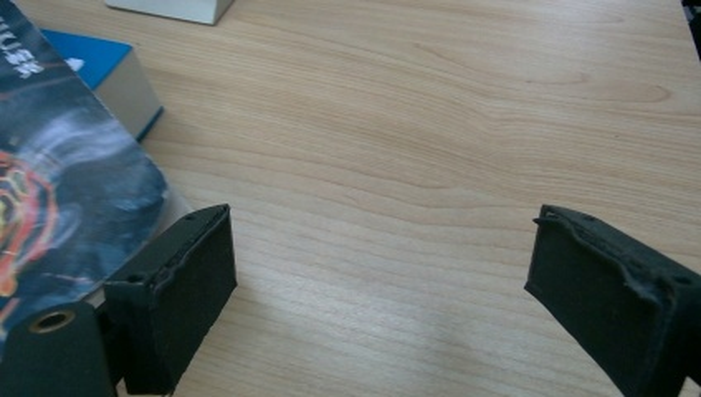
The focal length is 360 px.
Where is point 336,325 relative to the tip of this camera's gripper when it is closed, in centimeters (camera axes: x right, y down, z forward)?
(-1.4, 4.1, 2.1)

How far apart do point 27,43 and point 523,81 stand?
8.91 inches

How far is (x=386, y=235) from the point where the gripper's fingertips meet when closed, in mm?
41

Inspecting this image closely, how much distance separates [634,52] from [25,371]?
0.285m

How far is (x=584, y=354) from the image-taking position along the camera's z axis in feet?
0.419

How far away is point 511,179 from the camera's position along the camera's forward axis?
0.165 metres

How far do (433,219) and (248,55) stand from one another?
143 millimetres

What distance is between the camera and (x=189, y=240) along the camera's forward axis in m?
0.073

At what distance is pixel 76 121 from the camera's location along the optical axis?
4.59 inches

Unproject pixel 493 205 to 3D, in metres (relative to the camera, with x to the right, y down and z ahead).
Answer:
(0.063, 0.003, 0.158)

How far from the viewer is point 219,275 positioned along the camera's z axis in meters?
0.083

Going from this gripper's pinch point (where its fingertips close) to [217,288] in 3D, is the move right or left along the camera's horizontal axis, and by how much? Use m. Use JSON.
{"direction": "left", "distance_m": 0.039}

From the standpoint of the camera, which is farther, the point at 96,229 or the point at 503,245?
the point at 503,245

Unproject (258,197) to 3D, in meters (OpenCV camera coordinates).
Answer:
(-0.041, 0.000, 0.161)

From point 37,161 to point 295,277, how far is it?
3.60 inches

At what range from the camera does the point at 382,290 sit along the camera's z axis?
140 millimetres

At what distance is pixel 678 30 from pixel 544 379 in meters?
0.232

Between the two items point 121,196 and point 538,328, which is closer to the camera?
point 121,196

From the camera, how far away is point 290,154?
0.173 meters

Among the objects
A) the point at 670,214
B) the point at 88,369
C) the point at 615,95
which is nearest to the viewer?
the point at 88,369

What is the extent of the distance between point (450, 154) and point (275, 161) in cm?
8.4

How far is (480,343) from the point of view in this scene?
13.0 centimetres

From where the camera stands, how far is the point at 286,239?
151 millimetres

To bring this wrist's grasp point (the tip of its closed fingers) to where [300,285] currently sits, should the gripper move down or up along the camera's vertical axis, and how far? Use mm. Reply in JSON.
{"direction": "down", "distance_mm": 28}

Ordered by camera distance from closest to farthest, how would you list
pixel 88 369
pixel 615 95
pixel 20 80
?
pixel 88 369 → pixel 20 80 → pixel 615 95

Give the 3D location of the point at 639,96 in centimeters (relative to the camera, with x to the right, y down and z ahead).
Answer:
(15.5, -5.4, 19.1)

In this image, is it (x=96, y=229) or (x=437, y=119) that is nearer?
(x=96, y=229)
